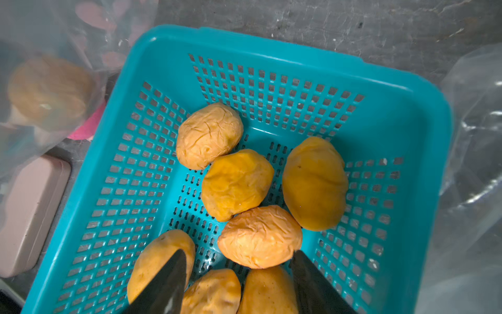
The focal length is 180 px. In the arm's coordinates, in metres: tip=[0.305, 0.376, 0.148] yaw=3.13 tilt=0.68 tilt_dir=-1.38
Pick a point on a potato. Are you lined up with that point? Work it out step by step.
Potato: at (260, 238)
Where the gripper would land, going straight down: (255, 231)
Offset right in the picture: about 0.004 m
Offset up in the picture: about -0.006 m
Picture right, in the arm's axes = (cos(yaw), sin(yaw)) = (cos(3.13), sin(3.13)) = (-1.000, 0.012)
Picture up, in the arm's axes = (-sin(yaw), cos(yaw)) = (-0.012, -1.000)
Move = offset right * picture right + offset up * picture up = 0.004 * (-1.000, 0.012) + (-0.006) * (-0.012, -1.000) = (-0.004, 0.006) m
Target = tip + move = (0.305, 0.376) + (-0.004, 0.006) = (0.301, 0.382) m
Distance to move = sqrt((-0.004)^2 + 0.006^2) = 0.007 m
Lined up (within 0.02 m)? 0.007 < 0.02, so yes
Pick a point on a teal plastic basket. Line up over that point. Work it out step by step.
Teal plastic basket: at (300, 92)
Where the gripper would land, going straight down: (255, 231)
Offset right in the picture: about 0.044 m
Offset up in the picture: about 0.115 m
Picture right, in the arm's axes = (cos(yaw), sin(yaw)) = (cos(3.13), sin(3.13)) = (-1.000, 0.012)
Picture up, in the arm's axes = (-sin(yaw), cos(yaw)) = (-0.012, -1.000)
Move = offset right * picture right + offset up * picture up = 0.044 * (-1.000, 0.012) + 0.115 * (-0.012, -1.000) = (-0.045, -0.114) m
Target = tip + move = (0.305, 0.376) + (-0.045, -0.114) = (0.260, 0.262) m
Distance to move = sqrt((-0.045)^2 + (-0.114)^2) = 0.123 m
Lined up before moving (within 0.02 m)? 0.123 >= 0.02, so no
